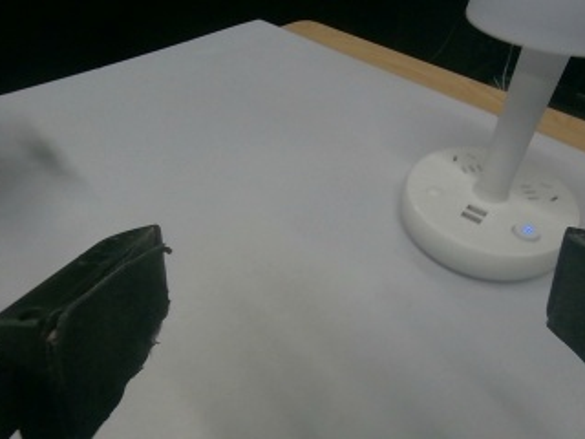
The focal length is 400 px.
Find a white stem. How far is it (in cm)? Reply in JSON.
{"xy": [540, 66], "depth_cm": 20.5}
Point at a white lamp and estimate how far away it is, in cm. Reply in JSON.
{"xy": [489, 211], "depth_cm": 26.2}
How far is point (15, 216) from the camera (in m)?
0.30
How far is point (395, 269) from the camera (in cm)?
26.5
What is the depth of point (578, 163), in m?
0.35
